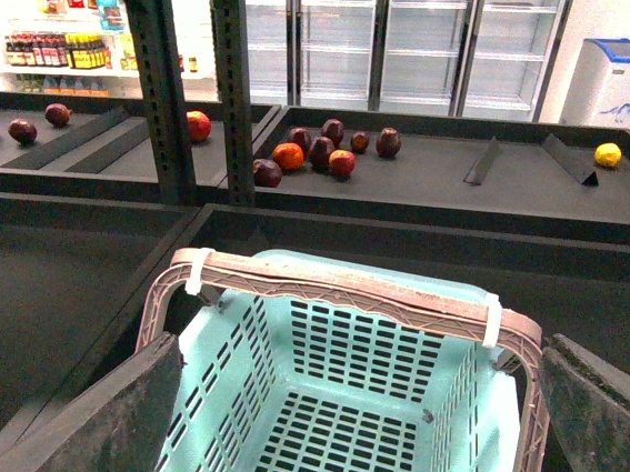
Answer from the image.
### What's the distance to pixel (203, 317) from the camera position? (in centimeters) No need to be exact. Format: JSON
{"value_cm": 42}

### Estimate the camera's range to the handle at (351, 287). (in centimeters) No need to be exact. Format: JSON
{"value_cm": 29}

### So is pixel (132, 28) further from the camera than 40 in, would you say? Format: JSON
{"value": false}

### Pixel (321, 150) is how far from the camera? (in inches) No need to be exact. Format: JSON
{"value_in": 50}

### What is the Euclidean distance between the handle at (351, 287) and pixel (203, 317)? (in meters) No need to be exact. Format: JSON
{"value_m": 0.19}

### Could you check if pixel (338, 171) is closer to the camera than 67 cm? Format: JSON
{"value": false}

